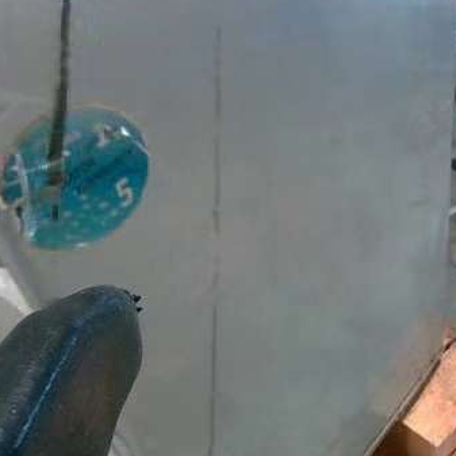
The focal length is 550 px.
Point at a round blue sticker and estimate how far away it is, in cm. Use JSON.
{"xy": [73, 179], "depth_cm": 26.8}
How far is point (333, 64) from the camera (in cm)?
39.9
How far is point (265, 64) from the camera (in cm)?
34.5
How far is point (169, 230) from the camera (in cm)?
32.8
